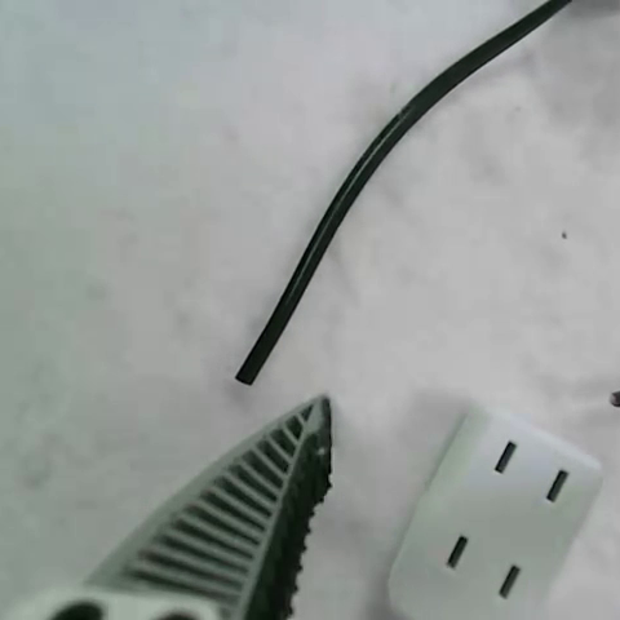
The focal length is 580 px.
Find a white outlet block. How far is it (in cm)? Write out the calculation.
Pixel: (495, 517)
Edge pixels: (420, 498), (559, 568)
Size in pixels = sqrt((559 - 420)^2 + (568 - 498)^2) = 156 px
Real size ≈ 3.5 cm
Distance = focal length * real size / size in pixels = 580 * 3.5 / 156 = 13.0 cm
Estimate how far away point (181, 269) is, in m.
0.136
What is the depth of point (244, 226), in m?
0.136
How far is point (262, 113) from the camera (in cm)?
13.5
